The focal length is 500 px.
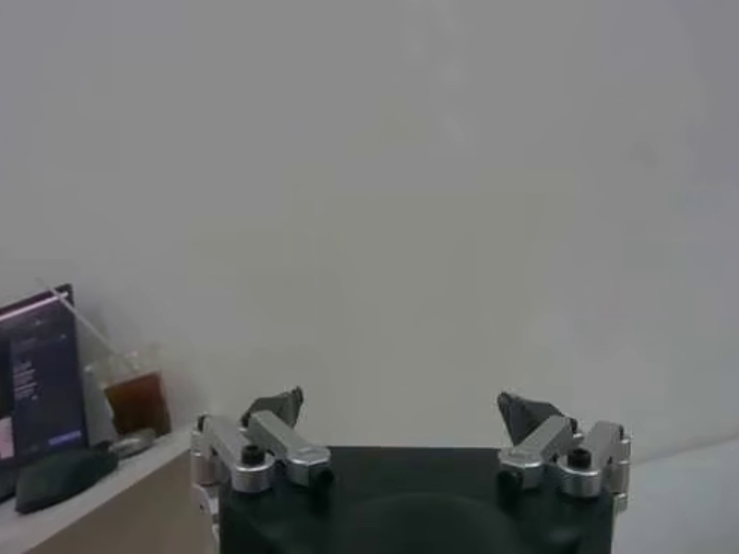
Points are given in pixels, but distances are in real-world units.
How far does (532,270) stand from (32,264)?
781mm

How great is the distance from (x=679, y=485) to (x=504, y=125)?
1.485 feet

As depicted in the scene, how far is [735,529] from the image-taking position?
413mm

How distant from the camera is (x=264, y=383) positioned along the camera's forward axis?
2.351ft

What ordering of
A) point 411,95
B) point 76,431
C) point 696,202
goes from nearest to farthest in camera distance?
point 696,202 → point 411,95 → point 76,431

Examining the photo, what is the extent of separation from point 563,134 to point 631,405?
0.34m

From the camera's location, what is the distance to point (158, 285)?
0.76 m

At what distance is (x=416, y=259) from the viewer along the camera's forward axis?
655 mm

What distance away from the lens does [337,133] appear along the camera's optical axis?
68.0 centimetres

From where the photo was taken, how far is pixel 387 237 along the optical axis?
2.179 ft

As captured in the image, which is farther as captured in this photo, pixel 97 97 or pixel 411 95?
pixel 97 97

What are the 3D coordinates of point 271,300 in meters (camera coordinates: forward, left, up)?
(0.709, 0.138, -0.033)

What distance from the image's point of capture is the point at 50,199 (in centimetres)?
80.6

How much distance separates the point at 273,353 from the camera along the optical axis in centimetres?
71.1

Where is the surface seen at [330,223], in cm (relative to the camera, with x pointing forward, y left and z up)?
(68.4, 5.3, 7.3)

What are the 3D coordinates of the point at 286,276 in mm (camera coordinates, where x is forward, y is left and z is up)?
(702, 116, 1)

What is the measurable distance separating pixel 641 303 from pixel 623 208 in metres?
0.12

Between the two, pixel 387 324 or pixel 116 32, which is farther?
pixel 116 32

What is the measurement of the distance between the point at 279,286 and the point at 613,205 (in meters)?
0.45

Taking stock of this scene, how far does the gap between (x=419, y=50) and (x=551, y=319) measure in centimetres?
38.8

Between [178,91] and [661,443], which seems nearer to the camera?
[661,443]

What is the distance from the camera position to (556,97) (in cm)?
61.1

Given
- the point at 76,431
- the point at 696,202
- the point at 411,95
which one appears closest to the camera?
the point at 696,202
